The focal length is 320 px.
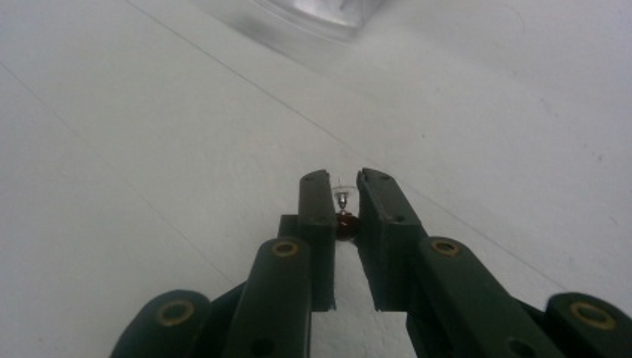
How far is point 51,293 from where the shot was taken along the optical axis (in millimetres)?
161

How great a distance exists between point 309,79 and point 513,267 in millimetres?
147

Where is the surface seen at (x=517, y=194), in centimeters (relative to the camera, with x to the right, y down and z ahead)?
(10.1, 0.7, 16.0)

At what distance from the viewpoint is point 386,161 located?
0.565ft

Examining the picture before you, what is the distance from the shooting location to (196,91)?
200 millimetres

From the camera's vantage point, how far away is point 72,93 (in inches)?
8.20

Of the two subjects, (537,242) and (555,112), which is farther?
(555,112)

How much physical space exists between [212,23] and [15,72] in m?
0.138

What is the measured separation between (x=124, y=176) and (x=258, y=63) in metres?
0.104

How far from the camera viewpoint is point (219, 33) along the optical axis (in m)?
0.217

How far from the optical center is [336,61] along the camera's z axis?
200mm

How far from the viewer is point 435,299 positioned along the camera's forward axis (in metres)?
0.061

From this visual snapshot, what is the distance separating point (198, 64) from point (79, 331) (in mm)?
161

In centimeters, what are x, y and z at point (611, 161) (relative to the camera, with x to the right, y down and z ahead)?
(15.1, -0.9, 16.3)

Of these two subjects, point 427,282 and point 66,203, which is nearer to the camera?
point 427,282

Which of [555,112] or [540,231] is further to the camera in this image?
[555,112]

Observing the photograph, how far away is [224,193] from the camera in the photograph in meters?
0.173
